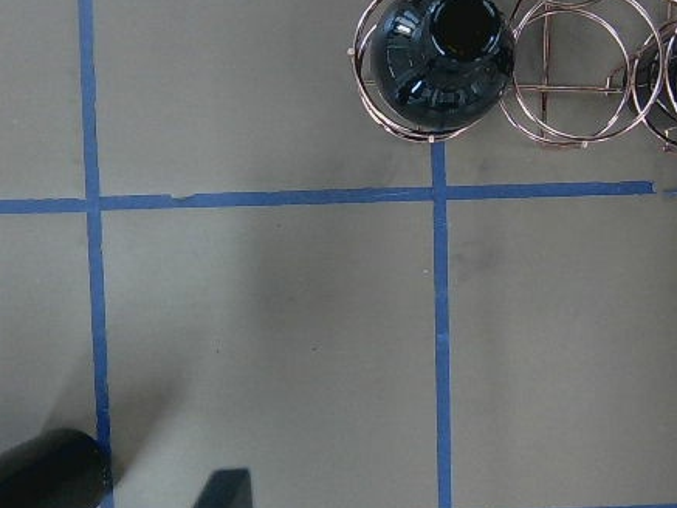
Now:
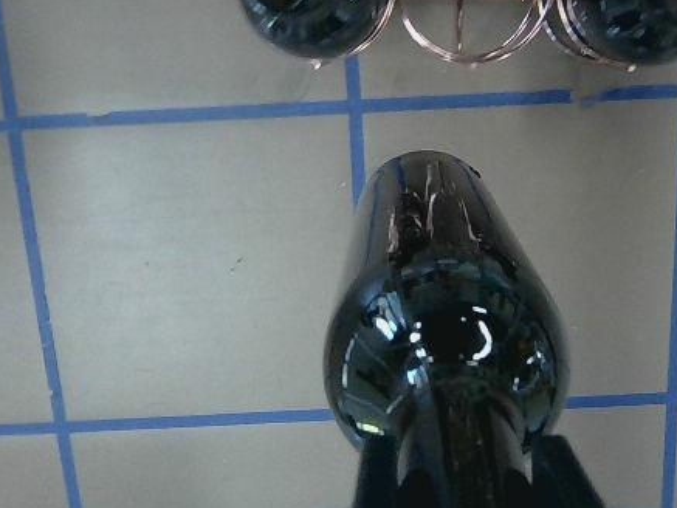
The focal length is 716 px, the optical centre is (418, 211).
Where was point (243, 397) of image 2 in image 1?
[308, 501]
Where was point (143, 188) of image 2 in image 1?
[221, 272]
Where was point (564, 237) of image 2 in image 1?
[649, 330]
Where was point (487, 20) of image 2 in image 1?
[571, 114]
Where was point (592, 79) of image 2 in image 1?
[674, 172]
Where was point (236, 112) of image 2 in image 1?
[321, 197]
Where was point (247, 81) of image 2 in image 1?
[334, 166]
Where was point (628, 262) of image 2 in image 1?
out of view
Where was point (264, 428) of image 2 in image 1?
out of view
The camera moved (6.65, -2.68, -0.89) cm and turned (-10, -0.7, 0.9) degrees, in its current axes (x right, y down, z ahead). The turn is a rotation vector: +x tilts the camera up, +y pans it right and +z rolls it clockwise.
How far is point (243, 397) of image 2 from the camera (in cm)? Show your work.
Match in image 1: (308, 501)
Lens distortion: small
Without the rotation = (308, 501) rotated by (10, 0.7, -0.9) degrees = (326, 365)
Disparity in x = 326 - 243 = 83 px
Pixels from centre = 326 - 418 = -92 px
Depth = (focal length × move right - pixels from centre × move ahead) / disparity = (716 × 6.65 - (-92) × (-0.89)) / 83 = (4761.4 - 81.88) / 83 = 4679.52 / 83 = 56.4 cm
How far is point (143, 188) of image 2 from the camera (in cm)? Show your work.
Match in image 1: (221, 272)
Lens distortion: small
Without the rotation = (221, 272) rotated by (10, 0.7, -0.9) degrees = (230, 150)
Disparity in x = 230 - 143 = 87 px
Pixels from centre = 230 - 418 = -188 px
Depth = (focal length × move right - pixels from centre × move ahead) / disparity = (716 × 6.65 - (-188) × (-0.89)) / 87 = (4761.4 - 167.32) / 87 = 4594.08 / 87 = 52.8 cm
